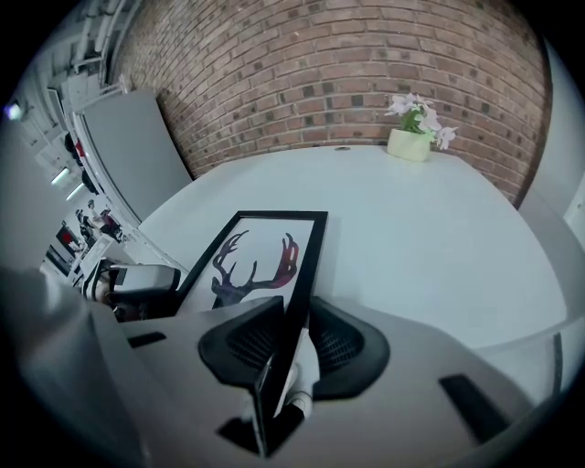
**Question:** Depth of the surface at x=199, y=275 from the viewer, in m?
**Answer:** approx. 0.145 m

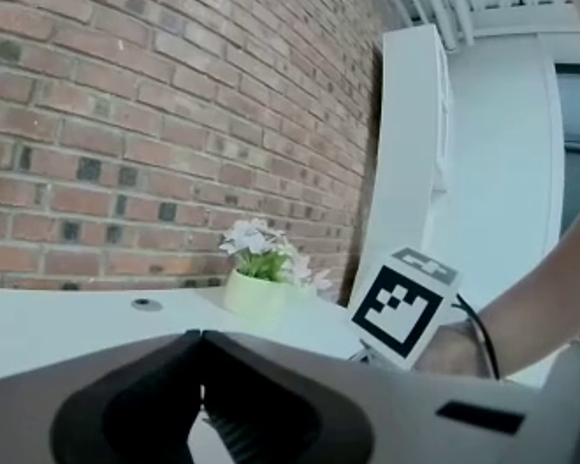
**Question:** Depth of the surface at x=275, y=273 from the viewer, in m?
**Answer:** approx. 0.523 m

